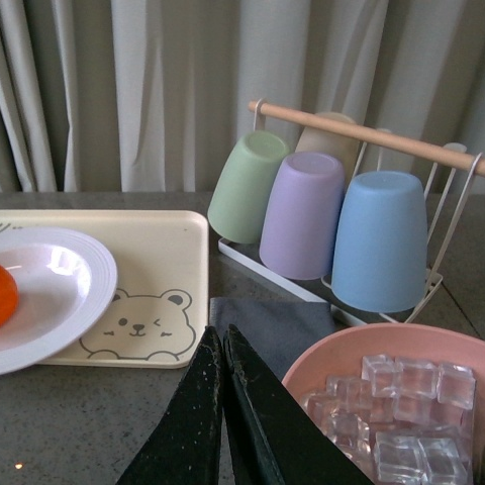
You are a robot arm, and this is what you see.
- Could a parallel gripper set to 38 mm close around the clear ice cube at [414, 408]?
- Yep
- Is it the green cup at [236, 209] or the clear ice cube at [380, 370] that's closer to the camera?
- The clear ice cube
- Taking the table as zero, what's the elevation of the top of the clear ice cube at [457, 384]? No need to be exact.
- Approximately 79 mm
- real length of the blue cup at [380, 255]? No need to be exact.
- Approximately 116 mm
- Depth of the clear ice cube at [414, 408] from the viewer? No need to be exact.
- Approximately 266 mm
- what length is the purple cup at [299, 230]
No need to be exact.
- Approximately 115 mm
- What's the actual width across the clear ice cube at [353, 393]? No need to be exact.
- Approximately 26 mm
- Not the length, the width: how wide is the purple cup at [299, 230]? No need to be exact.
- Approximately 62 mm
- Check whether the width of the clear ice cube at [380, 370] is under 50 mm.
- Yep
